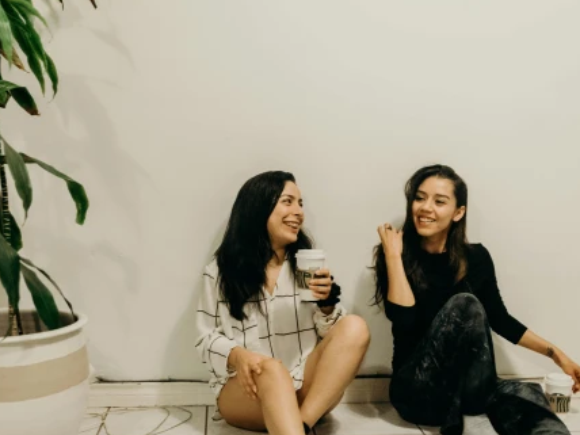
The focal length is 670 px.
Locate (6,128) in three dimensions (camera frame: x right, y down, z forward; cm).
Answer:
(-90, -28, 212)

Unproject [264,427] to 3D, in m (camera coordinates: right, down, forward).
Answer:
(-0.08, 0.65, 2.01)

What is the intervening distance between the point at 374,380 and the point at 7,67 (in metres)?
1.59

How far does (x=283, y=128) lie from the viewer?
2.22 metres

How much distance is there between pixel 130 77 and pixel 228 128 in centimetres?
35

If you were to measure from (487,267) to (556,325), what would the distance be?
439 millimetres

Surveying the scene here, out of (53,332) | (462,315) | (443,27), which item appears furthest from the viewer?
(443,27)

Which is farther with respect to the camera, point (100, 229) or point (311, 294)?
point (100, 229)

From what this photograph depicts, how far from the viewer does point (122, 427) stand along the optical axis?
81.7 inches

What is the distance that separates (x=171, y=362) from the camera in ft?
7.39

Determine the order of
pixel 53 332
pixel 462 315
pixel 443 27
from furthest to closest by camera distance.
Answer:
pixel 443 27 → pixel 462 315 → pixel 53 332

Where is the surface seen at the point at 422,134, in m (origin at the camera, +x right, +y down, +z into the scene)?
(0.44, -0.27, 2.27)

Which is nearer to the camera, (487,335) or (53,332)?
(53,332)

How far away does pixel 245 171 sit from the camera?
2217mm

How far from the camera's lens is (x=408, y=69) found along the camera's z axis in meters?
2.25

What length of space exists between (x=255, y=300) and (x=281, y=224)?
9.8 inches

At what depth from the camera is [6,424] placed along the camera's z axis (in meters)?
1.54

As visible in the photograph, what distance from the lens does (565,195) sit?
234 centimetres

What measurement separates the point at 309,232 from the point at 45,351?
98 centimetres

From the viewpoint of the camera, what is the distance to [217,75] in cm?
218

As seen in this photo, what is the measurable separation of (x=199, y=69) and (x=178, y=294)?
739 millimetres

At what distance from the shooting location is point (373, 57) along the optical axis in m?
2.23

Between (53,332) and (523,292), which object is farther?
(523,292)
